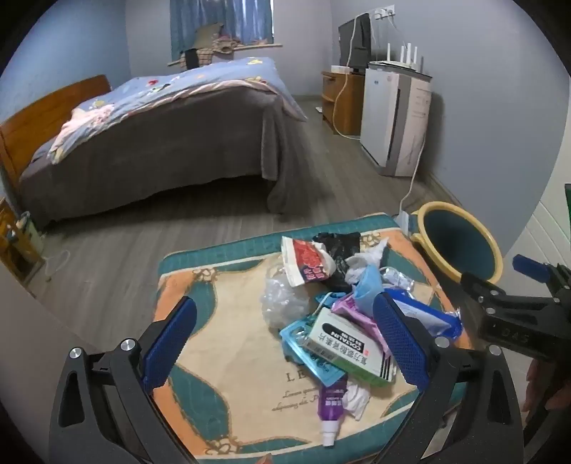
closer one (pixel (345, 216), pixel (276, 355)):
pixel (276, 355)
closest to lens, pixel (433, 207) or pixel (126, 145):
pixel (433, 207)
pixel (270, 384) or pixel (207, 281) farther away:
pixel (207, 281)
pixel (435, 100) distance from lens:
77 centimetres
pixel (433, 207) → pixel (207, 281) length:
53 centimetres
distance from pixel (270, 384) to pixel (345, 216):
71 centimetres
